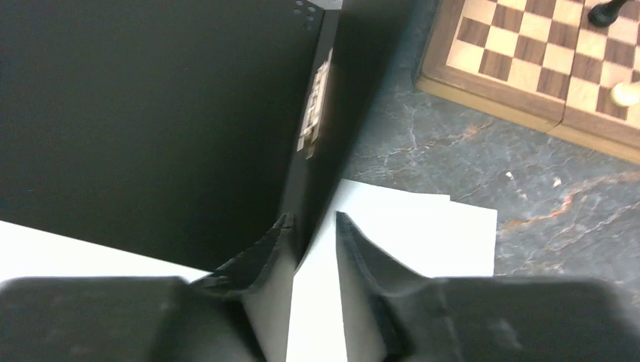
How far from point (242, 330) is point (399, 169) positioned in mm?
286

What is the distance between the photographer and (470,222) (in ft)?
1.013

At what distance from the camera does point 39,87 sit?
12.96 inches

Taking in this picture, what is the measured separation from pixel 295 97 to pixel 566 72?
274 millimetres

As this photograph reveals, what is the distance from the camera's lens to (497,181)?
32.0 cm

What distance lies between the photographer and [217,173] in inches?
12.32

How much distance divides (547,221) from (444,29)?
21.8 centimetres

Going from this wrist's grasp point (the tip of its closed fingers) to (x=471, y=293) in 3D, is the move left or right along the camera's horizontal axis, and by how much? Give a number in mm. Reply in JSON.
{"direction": "right", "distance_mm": 17}

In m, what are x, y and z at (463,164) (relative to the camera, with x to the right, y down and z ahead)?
(0.144, -0.018, 0.324)

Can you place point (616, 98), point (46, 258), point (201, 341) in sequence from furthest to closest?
point (616, 98), point (46, 258), point (201, 341)

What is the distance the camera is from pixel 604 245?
1.004ft

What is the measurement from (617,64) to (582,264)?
20.7cm

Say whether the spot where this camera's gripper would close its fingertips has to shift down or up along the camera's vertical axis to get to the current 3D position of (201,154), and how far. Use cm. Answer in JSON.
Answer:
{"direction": "up", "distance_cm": 4.5}

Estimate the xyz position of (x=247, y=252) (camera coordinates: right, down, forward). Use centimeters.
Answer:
(-2.1, 2.1, 9.6)

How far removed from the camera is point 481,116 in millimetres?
339

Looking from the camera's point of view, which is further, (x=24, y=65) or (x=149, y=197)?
(x=24, y=65)

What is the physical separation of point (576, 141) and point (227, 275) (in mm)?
383

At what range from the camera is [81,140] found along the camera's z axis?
0.318 m

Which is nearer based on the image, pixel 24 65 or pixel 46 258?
pixel 46 258

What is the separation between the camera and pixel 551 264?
300 millimetres

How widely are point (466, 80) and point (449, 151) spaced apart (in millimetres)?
72

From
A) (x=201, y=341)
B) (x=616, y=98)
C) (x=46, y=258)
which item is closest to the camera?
(x=201, y=341)

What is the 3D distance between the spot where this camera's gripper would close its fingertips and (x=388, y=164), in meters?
0.190

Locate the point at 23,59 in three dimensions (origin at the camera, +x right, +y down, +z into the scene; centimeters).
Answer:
(-30.1, -12.6, 33.1)

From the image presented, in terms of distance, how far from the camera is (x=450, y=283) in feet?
0.111

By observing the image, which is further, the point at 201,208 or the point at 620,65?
the point at 620,65

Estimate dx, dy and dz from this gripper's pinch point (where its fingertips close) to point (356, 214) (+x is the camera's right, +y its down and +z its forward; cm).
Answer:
(3.7, 1.3, 15.9)
